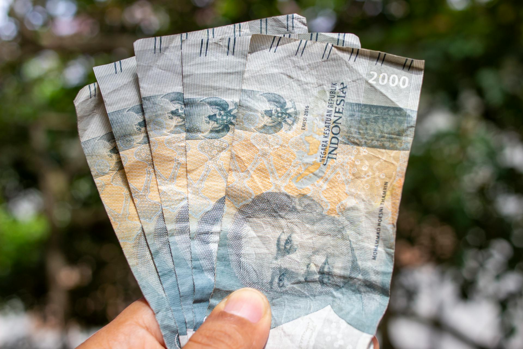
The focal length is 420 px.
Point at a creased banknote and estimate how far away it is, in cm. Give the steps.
Position in the image: (173, 132)
Opposite edges: (189, 33), (189, 331)
Span in pixels = 331 - 33 = 298 px
True span: about 11.2 cm
Distance from the camera = focal length * true span / span in pixels = 420 * 11.2 / 298 = 15.8 cm
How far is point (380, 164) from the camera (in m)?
0.156
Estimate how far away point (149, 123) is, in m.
0.157
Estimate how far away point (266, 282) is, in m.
0.156
